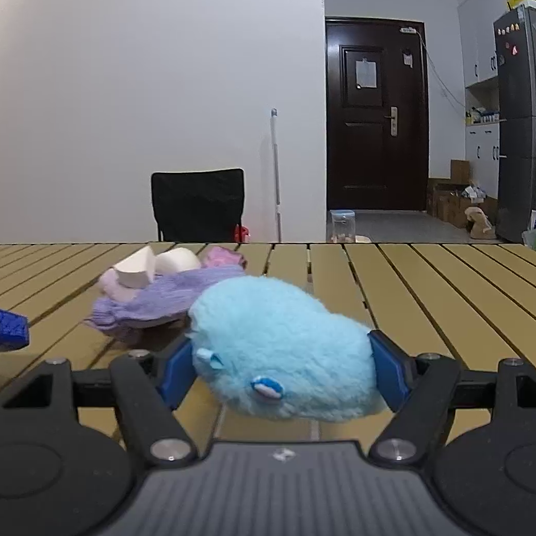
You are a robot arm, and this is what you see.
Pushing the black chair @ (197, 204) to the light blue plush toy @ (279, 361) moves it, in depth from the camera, closer
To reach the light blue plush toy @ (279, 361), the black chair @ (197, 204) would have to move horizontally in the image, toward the right.
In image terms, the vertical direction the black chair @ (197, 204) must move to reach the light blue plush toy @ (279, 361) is down.
